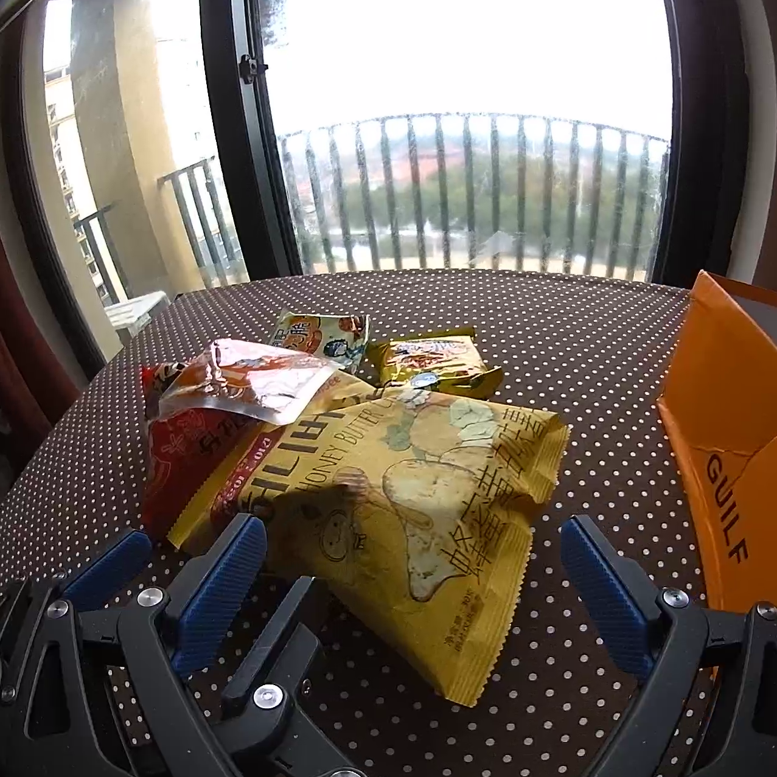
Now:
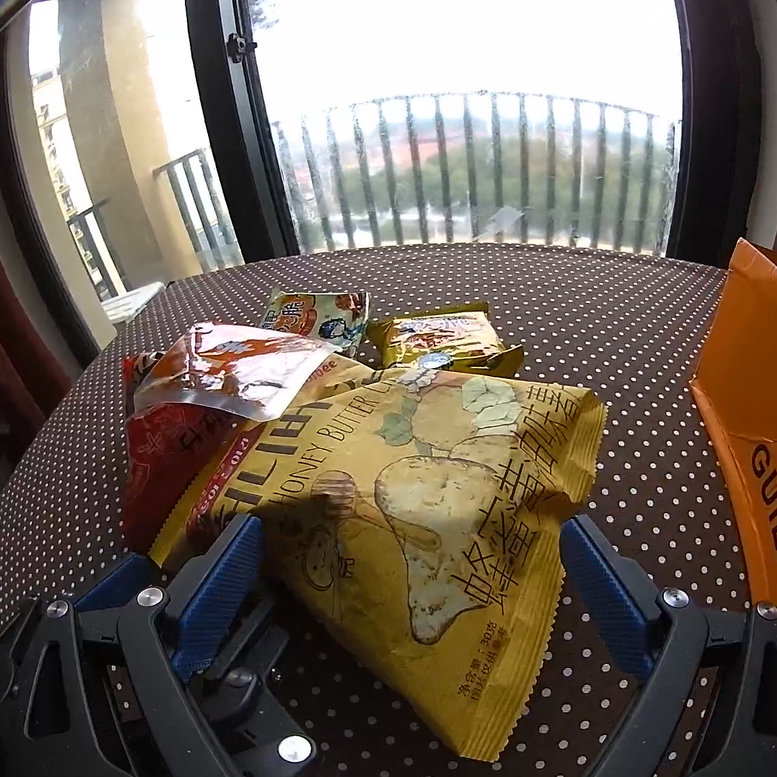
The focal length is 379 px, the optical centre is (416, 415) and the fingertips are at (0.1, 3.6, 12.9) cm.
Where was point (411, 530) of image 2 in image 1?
[411, 513]
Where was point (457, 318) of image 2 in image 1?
[446, 342]
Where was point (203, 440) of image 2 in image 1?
[220, 443]
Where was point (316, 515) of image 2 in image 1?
[335, 501]
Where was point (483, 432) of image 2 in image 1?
[466, 443]
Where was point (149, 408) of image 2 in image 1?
[172, 412]
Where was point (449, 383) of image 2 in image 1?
[439, 402]
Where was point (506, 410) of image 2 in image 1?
[485, 427]
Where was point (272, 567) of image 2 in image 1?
[289, 550]
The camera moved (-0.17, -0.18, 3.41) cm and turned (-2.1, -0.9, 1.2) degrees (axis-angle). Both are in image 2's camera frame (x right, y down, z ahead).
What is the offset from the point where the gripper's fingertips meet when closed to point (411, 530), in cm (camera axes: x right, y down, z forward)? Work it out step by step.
In image 1: (411, 513)
Lens distortion: small
With the camera's turn undone = (411, 513) rotated by (2.1, 0.9, -1.2) degrees = (419, 498)
Parallax in y = 498 - 530 = -32 px
Pixels from centre = 498 - 415 = 83 px
Depth = (focal length × move down - pixels from centre × move ahead) / parallax = (379 × (-0.18) - 83 × 3.41) / (-32) = (-68.22 - 283.03) / (-32) = -351.25 / (-32) = 11.0 cm
Right of the camera = (x - centre x) × depth / focal length = (411 - 416) × 11.0 / 379 = -0.1 cm
Down from the camera = (y - centre y) × depth / focal length = (530 - 415) × 11.0 / 379 = 3.3 cm
From the fingertips = (right, down, depth) - fingertips = (-0.1, 3.3, 11.0) - (0.1, 3.6, 12.9) = (-0.2, -0.3, -1.9) cm
Between the fingers? yes
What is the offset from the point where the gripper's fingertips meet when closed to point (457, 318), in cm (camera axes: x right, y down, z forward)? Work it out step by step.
In image 1: (446, 342)
Lens distortion: small
With the camera's turn undone = (446, 342) rotated by (2.1, 0.9, -1.2) degrees = (451, 327)
Parallax in y = 327 - 318 = 9 px, too small to triangulate
Depth ≈ 23.8 cm
Right of the camera ≈ 2.6 cm
Down from the camera ≈ -6.3 cm
From the fingertips = (right, down, depth) - fingertips = (2.6, -6.3, 23.8) - (0.1, 3.6, 12.9) = (2.5, -9.9, 10.9) cm
Between the fingers? no
